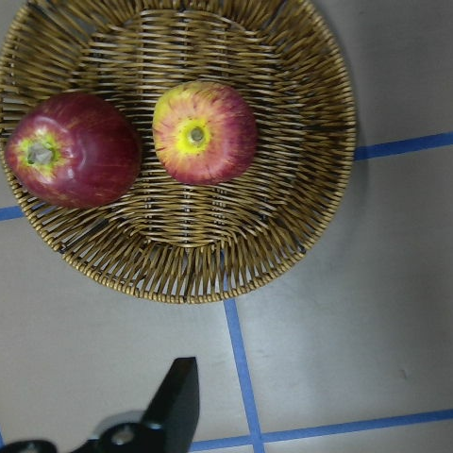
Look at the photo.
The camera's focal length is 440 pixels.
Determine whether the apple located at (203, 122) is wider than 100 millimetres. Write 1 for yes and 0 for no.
0
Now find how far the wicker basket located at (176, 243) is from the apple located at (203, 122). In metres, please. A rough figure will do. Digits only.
0.12
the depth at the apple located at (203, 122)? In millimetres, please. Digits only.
270
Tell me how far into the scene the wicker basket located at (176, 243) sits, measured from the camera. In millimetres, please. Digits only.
354
